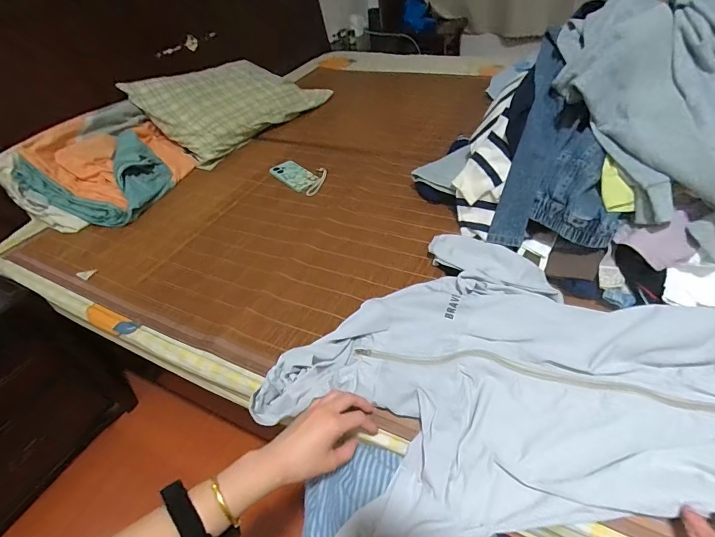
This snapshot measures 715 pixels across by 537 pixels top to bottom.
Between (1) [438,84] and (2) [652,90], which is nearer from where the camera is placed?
(2) [652,90]

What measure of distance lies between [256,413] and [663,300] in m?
0.643

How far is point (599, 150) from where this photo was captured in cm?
61.5

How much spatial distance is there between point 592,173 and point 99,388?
123.5 cm

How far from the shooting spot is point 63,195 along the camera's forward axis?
993 mm

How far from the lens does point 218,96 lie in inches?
48.15

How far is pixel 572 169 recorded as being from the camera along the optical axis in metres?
0.623

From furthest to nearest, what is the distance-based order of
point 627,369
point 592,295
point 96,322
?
point 96,322
point 592,295
point 627,369

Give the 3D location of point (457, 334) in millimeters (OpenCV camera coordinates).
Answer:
(161, 106, 630)

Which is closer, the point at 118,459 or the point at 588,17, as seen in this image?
the point at 588,17

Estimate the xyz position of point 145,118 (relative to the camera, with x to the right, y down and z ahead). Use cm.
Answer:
(-62.8, -44.2, 116.5)

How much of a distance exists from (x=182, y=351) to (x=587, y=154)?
0.737 metres

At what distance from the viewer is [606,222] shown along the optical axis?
59.8cm

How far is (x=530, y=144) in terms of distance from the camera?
2.269 feet

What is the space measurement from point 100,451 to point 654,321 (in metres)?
1.310

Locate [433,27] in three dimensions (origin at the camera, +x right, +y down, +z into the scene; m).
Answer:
(0.431, -1.370, 2.243)

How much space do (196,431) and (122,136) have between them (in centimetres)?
92.0

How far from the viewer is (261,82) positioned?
1.340m

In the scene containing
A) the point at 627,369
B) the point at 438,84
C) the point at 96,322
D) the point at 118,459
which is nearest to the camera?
the point at 627,369

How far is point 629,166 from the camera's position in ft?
1.934

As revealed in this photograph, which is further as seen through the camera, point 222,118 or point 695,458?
point 222,118

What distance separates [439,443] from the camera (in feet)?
1.588

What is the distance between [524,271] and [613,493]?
350 millimetres
